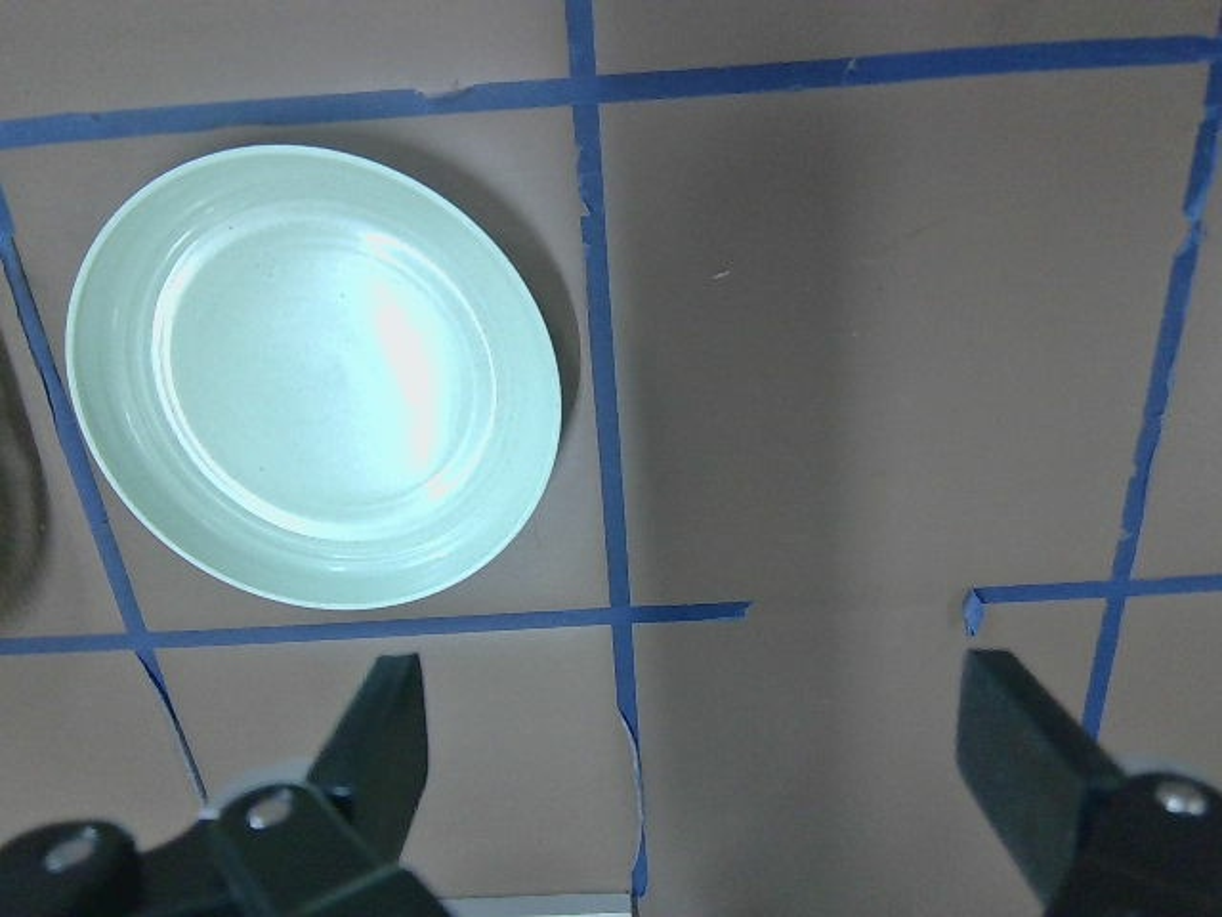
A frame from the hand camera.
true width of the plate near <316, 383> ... 19.6 cm
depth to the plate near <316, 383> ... 37.7 cm
